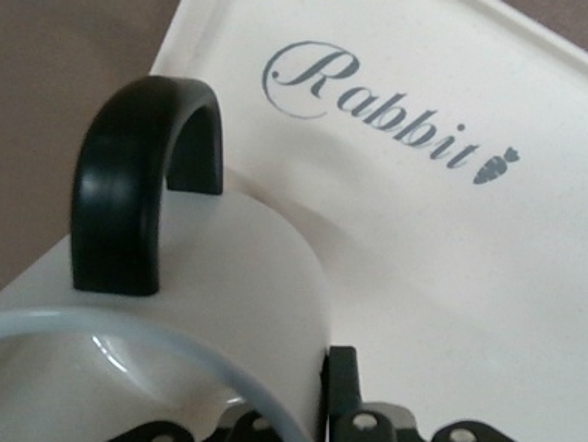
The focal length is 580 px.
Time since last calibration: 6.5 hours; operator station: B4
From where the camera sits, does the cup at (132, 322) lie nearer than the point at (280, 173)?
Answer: Yes
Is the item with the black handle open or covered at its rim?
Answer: It is open at its rim, with no lid on it.
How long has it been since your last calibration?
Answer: 6.5 hours
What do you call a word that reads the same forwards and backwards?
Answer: A word that reads the same in both directions is called a palindrome.
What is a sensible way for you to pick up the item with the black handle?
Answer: Grip it firmly but gently by the handle, and lift it slowly so it doesn't knock against anything.
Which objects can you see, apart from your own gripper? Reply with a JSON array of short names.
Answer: ["white mug", "white tray"]
